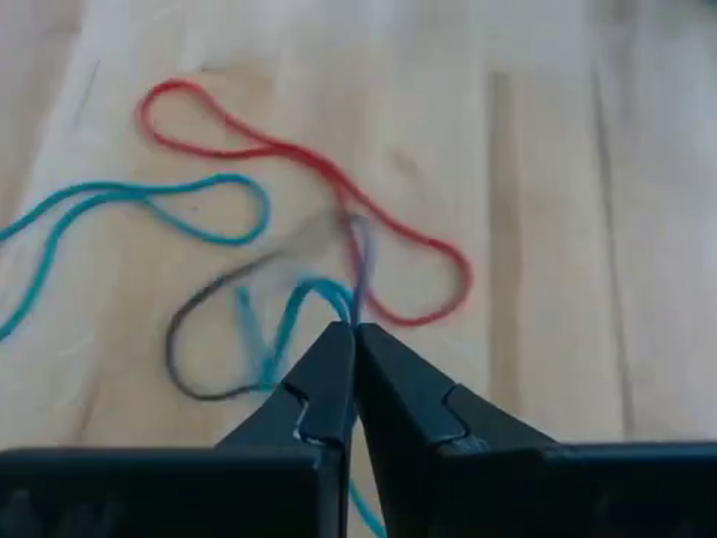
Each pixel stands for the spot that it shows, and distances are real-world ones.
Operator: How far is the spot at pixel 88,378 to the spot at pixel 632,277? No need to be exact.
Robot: approximately 193 millimetres
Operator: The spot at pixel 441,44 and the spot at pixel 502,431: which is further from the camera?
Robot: the spot at pixel 441,44
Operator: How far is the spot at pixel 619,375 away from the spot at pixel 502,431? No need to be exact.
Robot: approximately 128 millimetres
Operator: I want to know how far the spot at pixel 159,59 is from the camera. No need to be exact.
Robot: approximately 200 millimetres
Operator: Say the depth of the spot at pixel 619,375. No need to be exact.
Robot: approximately 170 millimetres
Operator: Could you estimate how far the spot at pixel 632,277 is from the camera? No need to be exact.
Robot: approximately 182 millimetres
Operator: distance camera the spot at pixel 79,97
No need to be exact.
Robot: approximately 191 millimetres
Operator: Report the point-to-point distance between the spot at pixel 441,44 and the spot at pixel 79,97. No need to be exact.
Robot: approximately 154 millimetres
